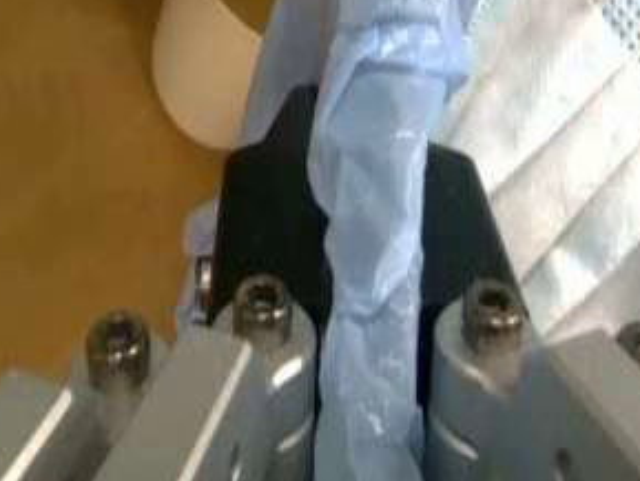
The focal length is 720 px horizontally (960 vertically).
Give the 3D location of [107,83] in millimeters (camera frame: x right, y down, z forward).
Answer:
(-282, -156, 926)

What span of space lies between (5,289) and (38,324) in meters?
0.05

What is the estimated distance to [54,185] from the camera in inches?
33.77

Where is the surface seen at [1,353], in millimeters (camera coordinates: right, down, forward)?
(-350, 92, 782)

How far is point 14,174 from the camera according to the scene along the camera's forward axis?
33.01 inches

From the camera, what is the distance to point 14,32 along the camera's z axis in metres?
0.88

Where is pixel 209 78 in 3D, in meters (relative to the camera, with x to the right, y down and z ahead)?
(-0.132, -0.145, 0.841)

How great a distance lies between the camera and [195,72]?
0.85 meters

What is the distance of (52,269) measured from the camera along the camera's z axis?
2.728ft

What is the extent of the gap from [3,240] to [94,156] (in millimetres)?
137

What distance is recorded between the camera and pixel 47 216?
33.29 inches

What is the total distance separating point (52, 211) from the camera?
848 mm

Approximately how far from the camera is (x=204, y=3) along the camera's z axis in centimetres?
77.6

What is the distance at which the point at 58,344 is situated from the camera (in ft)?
2.67
